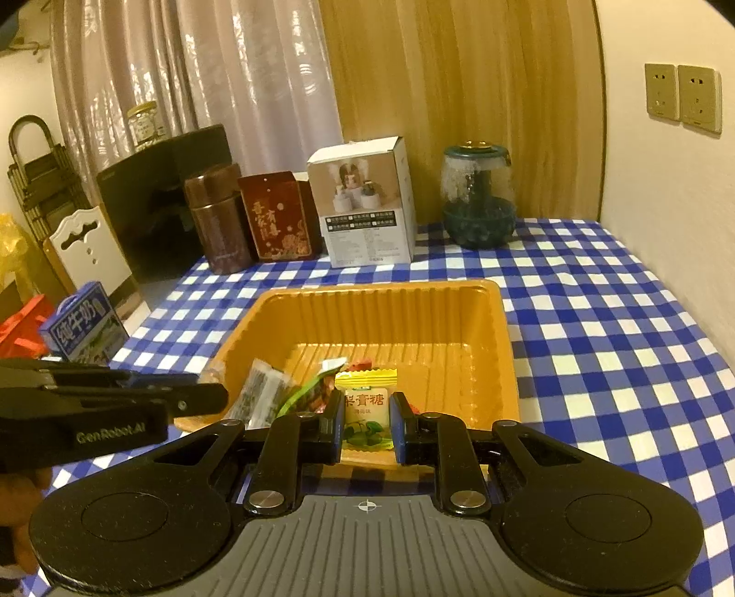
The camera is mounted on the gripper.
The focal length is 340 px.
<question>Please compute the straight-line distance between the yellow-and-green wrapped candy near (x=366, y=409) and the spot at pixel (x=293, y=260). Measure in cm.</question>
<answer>Approximately 50.9 cm.</answer>
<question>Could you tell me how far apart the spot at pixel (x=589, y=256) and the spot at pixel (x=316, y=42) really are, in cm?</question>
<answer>Approximately 129.7 cm.</answer>
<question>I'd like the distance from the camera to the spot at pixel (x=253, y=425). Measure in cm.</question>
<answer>Approximately 29.0 cm.</answer>
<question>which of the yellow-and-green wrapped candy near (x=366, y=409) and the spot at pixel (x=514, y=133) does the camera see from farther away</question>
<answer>The spot at pixel (x=514, y=133).</answer>
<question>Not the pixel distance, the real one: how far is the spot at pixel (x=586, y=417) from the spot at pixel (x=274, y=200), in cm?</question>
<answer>Approximately 53.6 cm.</answer>
